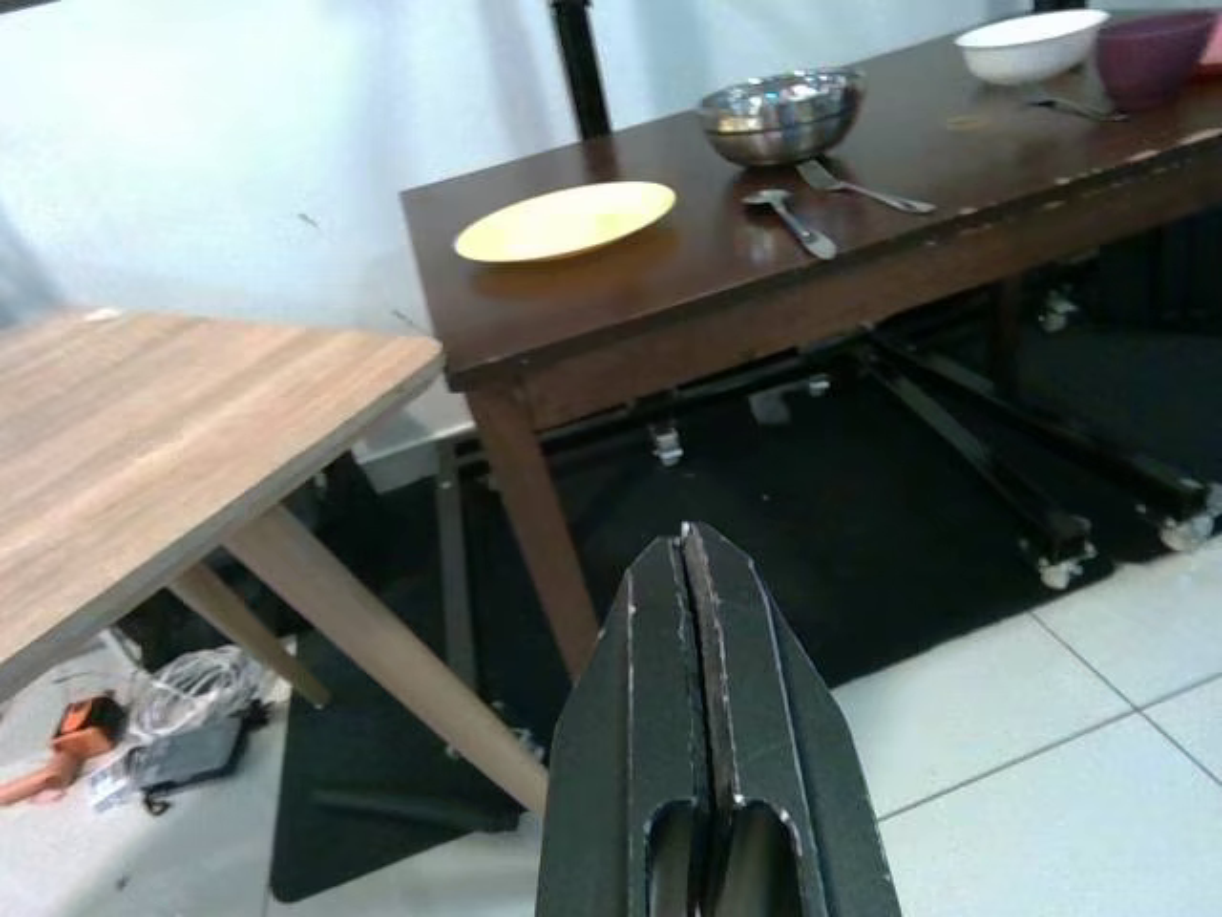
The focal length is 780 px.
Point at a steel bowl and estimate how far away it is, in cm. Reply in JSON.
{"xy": [778, 119], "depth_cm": 70.9}
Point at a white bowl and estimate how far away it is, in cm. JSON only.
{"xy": [1028, 48], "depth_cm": 80.5}
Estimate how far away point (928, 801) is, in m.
0.886
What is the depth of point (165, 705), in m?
1.268
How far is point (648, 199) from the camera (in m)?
0.729
